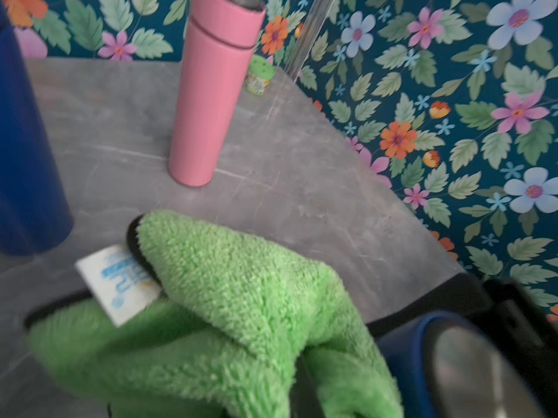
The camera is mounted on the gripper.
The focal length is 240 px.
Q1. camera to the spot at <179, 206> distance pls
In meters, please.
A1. Roughly 0.331 m.

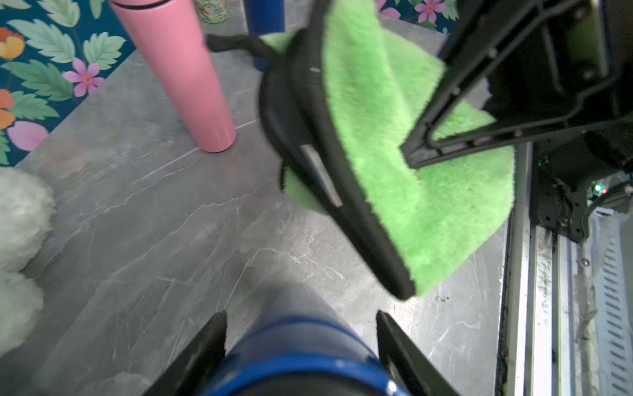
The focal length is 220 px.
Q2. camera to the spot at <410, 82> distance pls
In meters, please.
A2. Roughly 0.101 m.

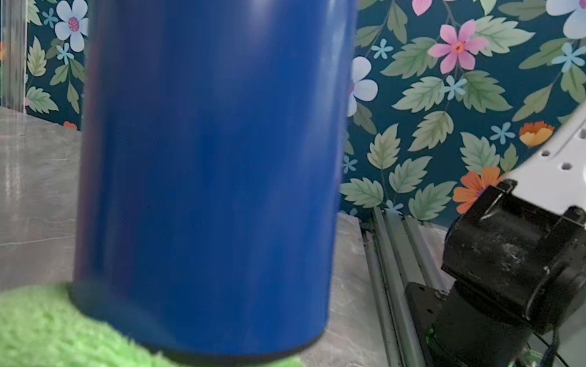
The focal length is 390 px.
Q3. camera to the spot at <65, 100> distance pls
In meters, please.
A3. Roughly 0.688 m.

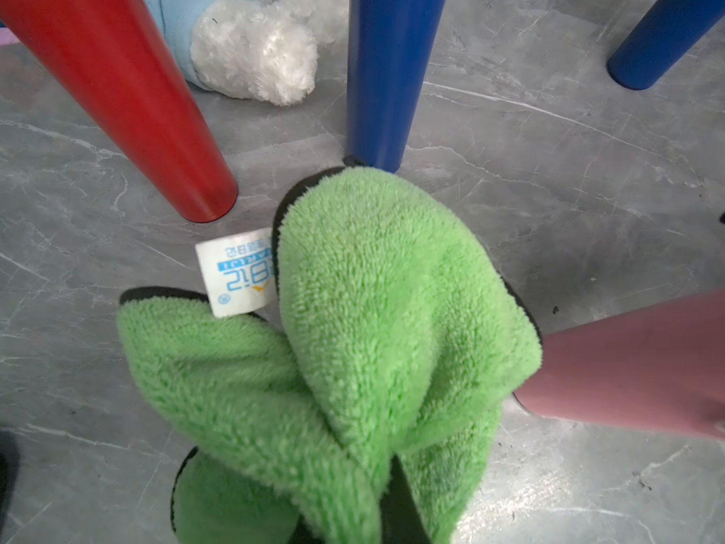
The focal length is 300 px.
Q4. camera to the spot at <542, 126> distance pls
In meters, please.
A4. Roughly 0.378 m.

